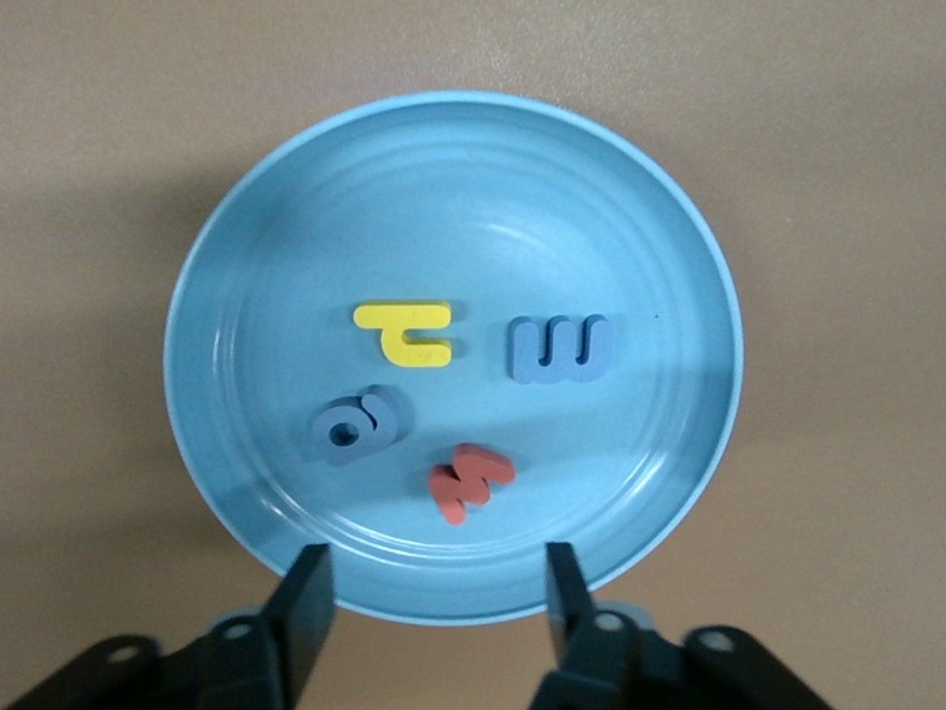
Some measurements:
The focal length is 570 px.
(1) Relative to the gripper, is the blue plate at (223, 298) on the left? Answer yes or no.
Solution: yes
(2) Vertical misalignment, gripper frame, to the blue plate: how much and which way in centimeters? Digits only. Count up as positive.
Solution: +8
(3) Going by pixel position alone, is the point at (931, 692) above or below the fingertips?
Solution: below
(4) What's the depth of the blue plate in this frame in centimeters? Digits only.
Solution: 19
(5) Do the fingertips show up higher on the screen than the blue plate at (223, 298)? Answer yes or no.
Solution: no
